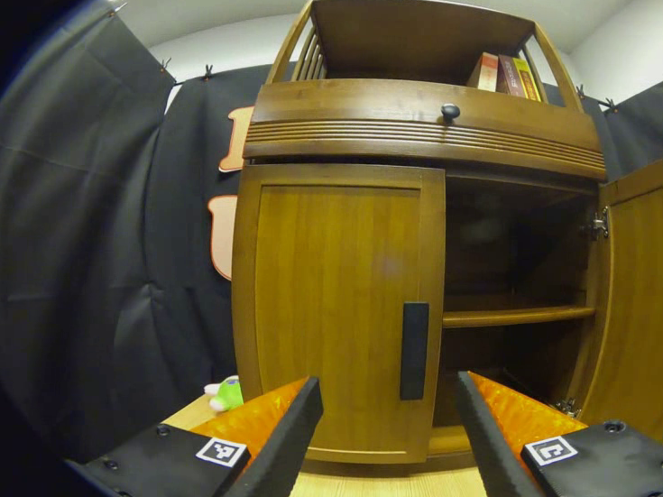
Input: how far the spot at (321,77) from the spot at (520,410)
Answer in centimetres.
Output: 98.0 cm
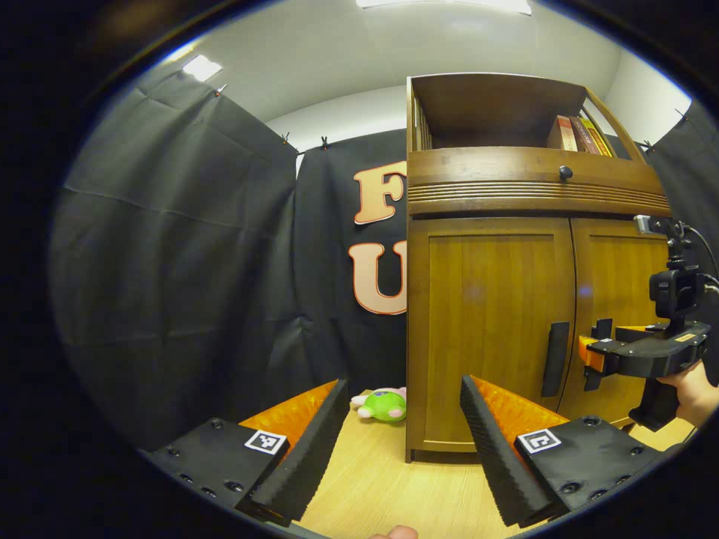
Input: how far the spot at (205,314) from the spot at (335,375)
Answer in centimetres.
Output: 63.4 cm
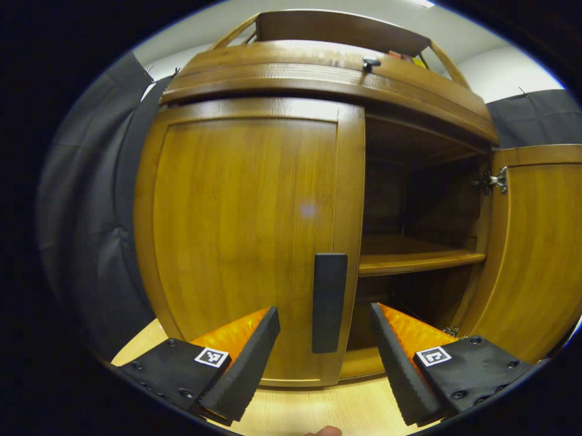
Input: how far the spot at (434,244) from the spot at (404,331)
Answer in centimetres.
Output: 38.3 cm
